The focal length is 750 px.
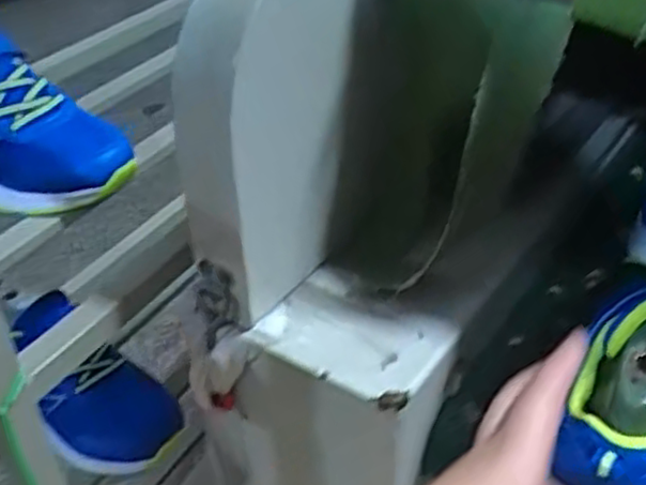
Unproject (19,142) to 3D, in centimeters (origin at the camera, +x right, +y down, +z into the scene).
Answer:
(-19.2, -6.3, 47.1)

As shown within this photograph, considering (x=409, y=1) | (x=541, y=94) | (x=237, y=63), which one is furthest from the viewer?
(x=409, y=1)

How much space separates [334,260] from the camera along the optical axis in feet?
1.600

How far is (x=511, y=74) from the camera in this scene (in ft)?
1.299

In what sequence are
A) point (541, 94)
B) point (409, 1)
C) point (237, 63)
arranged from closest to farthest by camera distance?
1. point (237, 63)
2. point (541, 94)
3. point (409, 1)

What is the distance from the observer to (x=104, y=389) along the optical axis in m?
0.614

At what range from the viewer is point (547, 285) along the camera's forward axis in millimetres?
530

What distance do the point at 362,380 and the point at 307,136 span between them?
143mm

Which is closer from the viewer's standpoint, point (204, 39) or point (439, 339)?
point (204, 39)

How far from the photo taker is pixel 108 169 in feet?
1.562

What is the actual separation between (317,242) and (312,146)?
6.4 centimetres

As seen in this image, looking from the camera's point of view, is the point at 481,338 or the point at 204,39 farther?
the point at 481,338

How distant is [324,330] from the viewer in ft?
1.424

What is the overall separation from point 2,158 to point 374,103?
24.1 cm

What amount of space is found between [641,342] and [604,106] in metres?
0.366

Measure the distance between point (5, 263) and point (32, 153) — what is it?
71 mm

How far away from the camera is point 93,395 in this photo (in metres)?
0.607

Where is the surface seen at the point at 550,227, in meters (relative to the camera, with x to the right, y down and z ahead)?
(0.161, -0.011, 0.531)

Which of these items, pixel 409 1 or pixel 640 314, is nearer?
pixel 640 314

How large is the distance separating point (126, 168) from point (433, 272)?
208mm

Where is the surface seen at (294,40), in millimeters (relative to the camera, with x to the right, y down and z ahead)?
(-15, -105, 388)

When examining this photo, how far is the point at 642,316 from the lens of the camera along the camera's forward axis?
0.380 meters

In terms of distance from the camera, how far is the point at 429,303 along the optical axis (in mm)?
447
